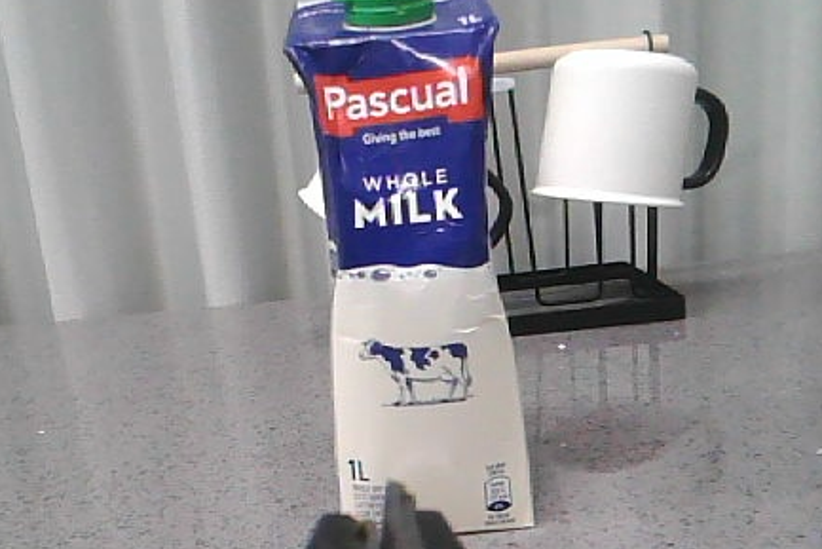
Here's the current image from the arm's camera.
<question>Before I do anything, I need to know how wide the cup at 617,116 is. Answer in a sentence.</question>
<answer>The width of the cup at 617,116 is 0.086 m.</answer>
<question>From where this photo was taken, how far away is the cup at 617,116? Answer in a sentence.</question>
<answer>The depth of the cup at 617,116 is 0.553 m.</answer>
